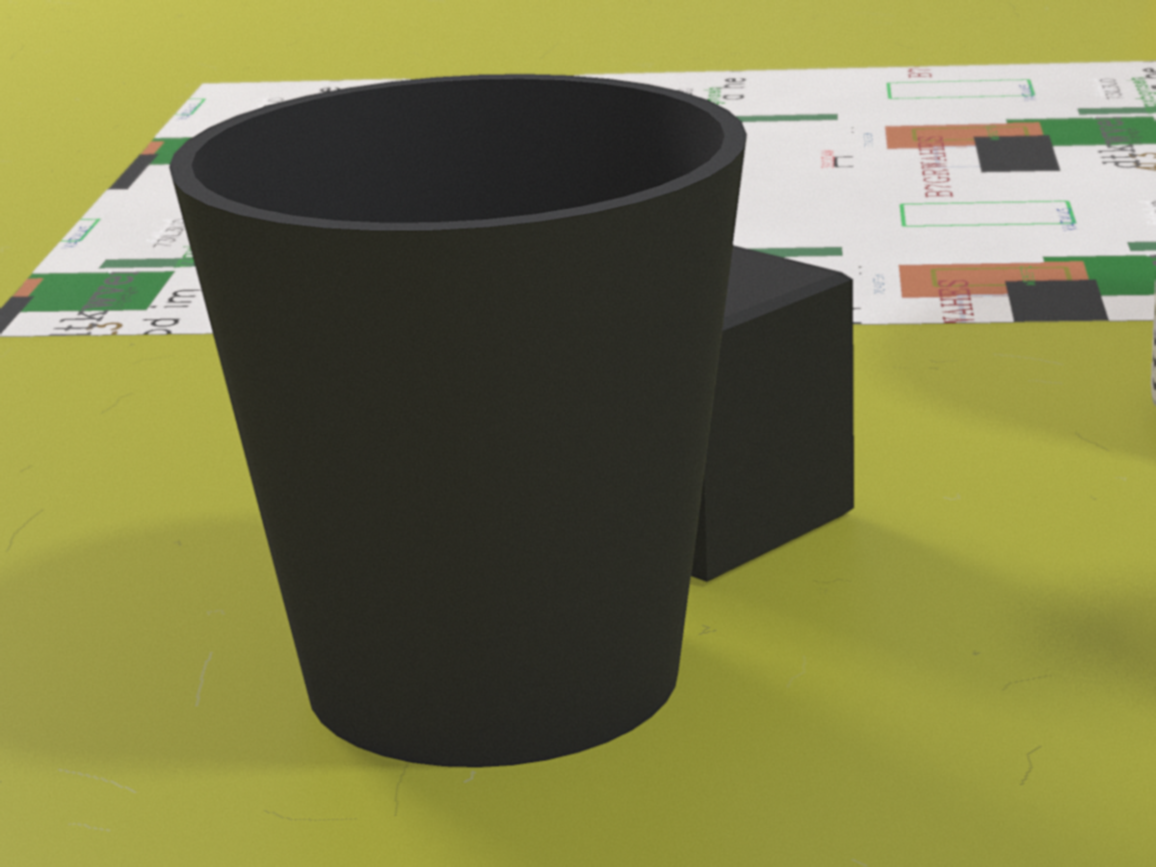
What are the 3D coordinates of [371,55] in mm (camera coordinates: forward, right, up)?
(739, -60, 110)

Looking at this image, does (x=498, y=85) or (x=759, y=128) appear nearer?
(x=498, y=85)

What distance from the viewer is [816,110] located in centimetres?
65.7

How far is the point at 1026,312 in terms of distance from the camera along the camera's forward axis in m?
0.505

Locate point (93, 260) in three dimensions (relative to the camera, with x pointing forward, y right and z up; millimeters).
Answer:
(565, -108, 39)

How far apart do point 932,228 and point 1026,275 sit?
0.038m

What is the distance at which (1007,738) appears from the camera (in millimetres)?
345

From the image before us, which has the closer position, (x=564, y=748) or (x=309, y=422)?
(x=309, y=422)

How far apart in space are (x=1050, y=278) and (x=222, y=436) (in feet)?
0.579

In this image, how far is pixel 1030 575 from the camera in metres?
0.393

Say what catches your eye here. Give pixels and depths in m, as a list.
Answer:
- cup [473,392]: 0.315 m

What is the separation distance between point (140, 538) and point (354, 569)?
0.324 ft

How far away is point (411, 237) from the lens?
30.5 cm

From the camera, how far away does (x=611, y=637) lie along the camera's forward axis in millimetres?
341

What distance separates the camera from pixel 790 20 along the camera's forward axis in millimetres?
756

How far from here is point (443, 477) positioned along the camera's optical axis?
1.055 ft

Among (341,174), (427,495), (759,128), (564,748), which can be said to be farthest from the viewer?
(759,128)

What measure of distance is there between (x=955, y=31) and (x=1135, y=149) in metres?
0.135
